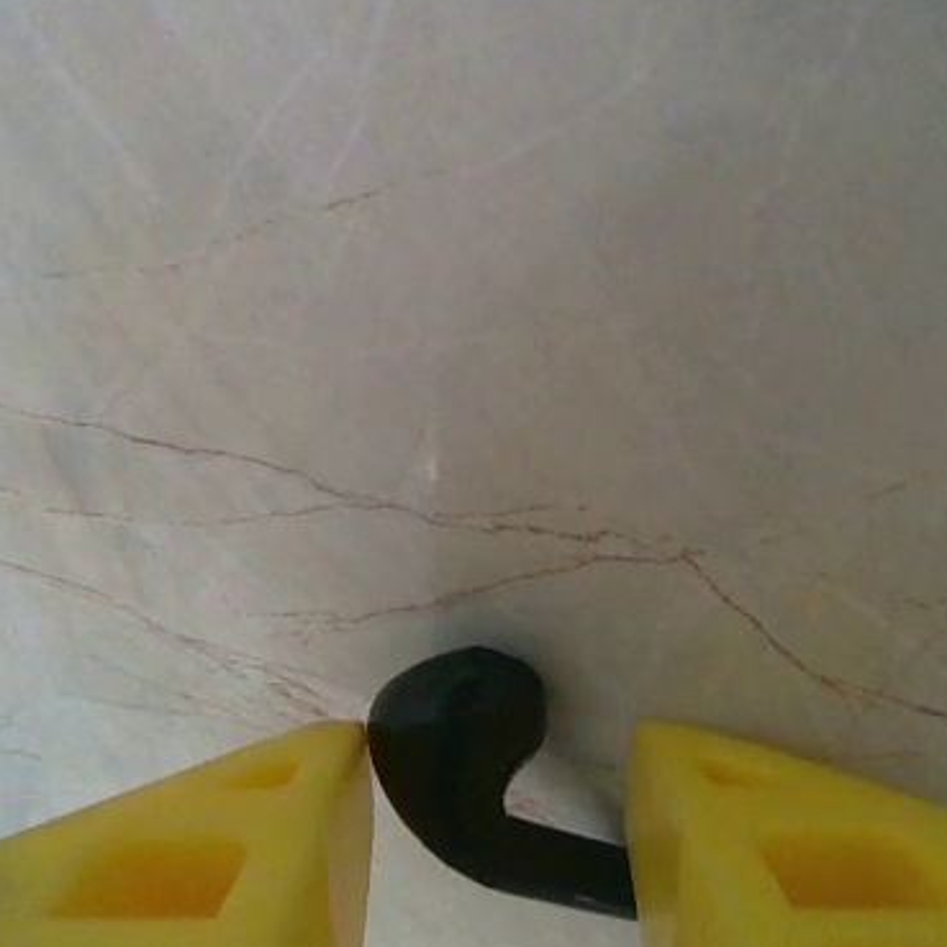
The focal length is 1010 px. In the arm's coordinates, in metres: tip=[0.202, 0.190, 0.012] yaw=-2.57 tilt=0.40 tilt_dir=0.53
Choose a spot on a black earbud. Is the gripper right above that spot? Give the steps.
Black earbud: pixel (450, 725)
Going straight down, the gripper lands at: (497, 771)
Gap right in the image ≈ -0.002 m
Gap up in the image ≈ 0.007 m
Image right, in the arm's axes = (cos(yaw), sin(yaw)) = (cos(-2.57), sin(-2.57)) = (-0.841, -0.541)
Image up, in the arm's axes = (-sin(yaw), cos(yaw)) = (0.541, -0.841)
Move = gap right · image right + gap up · image up = -0.002 · (-0.841, -0.541) + 0.007 · (0.541, -0.841) = (0.005, -0.005) m
Target = tip + move = (0.202, 0.190) + (0.005, -0.005) = (0.207, 0.185) m
Distance to move = √(0.005² + (-0.005)²) = 0.007 m
Lined up (within 0.02 m)? 0.007 < 0.02, so yes
